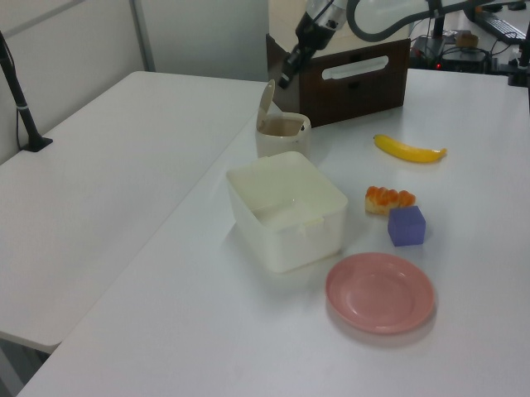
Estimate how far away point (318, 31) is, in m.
1.018
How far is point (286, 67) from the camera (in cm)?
107.4
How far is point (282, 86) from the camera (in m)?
1.144
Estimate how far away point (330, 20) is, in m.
0.992
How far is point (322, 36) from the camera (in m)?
1.027
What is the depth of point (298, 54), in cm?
105.7
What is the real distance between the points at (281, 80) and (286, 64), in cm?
7.7
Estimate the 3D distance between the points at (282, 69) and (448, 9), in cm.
37.1
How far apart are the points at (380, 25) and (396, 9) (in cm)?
3.5
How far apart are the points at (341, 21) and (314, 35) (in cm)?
6.0
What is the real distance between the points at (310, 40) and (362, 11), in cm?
17.9
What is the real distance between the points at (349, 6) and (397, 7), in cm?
8.8
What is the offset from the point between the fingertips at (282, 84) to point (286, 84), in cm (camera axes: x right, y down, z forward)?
0.7, 0.3, -1.3
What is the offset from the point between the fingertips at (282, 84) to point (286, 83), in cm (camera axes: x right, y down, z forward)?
0.7, 0.1, -1.4
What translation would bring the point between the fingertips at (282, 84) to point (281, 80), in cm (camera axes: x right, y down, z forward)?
-0.4, -0.5, -2.0
